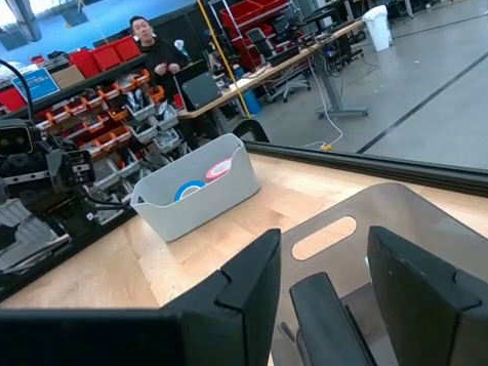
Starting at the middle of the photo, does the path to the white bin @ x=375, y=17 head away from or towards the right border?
towards

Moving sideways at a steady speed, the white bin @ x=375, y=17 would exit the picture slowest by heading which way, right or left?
left

